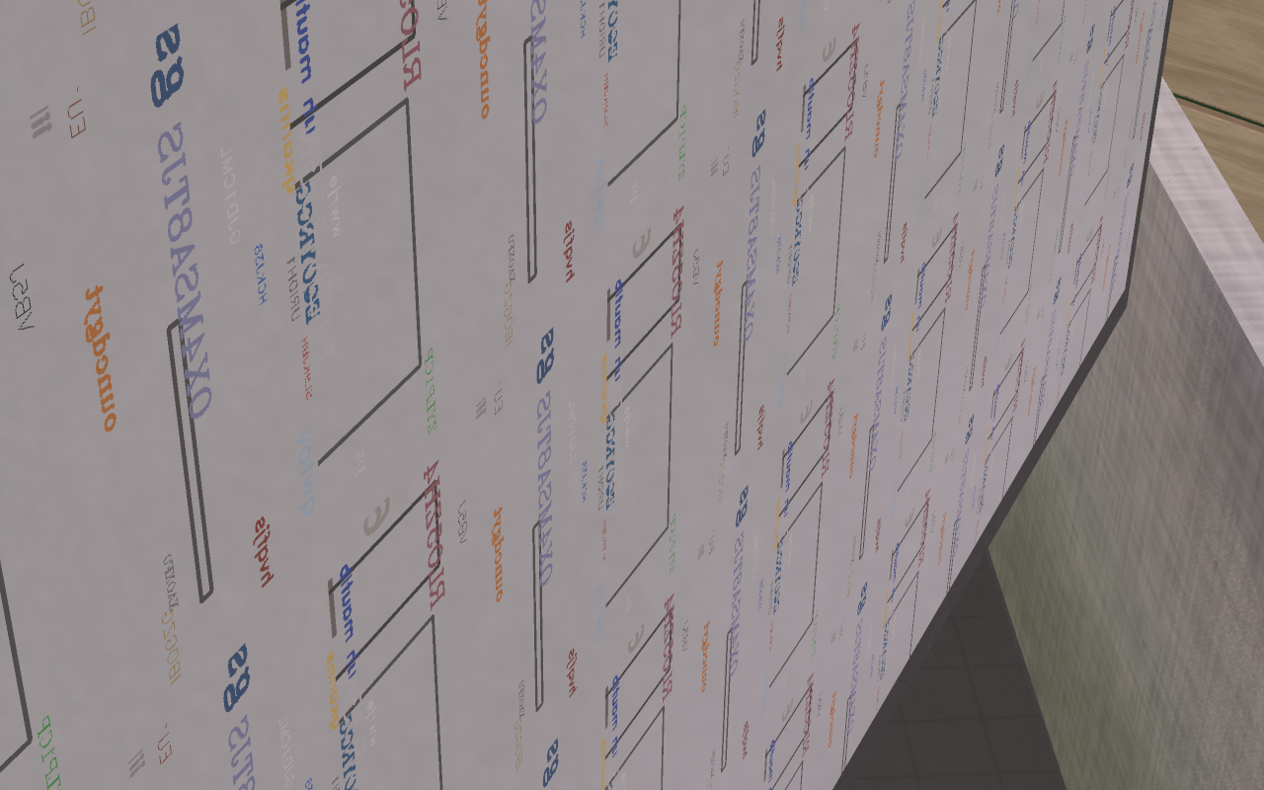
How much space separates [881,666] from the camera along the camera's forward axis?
0.481 m

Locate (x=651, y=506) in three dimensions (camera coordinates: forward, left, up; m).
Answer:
(0.324, -0.003, -0.016)

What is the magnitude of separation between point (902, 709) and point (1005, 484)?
147 mm

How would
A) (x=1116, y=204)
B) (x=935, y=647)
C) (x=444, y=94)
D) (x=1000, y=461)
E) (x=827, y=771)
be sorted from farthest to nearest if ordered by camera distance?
(x=935, y=647) > (x=1116, y=204) > (x=1000, y=461) > (x=827, y=771) > (x=444, y=94)

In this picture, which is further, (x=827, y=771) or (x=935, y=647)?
(x=935, y=647)

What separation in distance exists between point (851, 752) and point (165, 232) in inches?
12.11

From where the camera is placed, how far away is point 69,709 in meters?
0.200

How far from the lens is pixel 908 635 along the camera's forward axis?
1.630ft

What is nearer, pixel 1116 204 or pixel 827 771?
pixel 827 771

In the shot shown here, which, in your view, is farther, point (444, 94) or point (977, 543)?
point (977, 543)

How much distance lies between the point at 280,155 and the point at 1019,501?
0.709 meters

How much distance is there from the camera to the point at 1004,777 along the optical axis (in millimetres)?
657

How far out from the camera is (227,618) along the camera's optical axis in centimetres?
22.1

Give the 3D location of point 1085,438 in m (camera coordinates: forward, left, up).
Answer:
(0.788, -0.158, -0.015)

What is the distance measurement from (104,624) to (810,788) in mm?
269

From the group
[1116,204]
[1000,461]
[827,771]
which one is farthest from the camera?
[1116,204]

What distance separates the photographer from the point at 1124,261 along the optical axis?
2.057 ft

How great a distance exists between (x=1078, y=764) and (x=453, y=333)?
1.980ft

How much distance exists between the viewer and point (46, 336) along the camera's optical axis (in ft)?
0.600

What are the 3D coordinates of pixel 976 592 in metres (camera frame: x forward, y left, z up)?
(0.728, -0.111, -0.064)

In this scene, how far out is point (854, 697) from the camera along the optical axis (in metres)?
0.466

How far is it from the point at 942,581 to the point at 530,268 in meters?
0.269

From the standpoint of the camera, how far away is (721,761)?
1.277ft
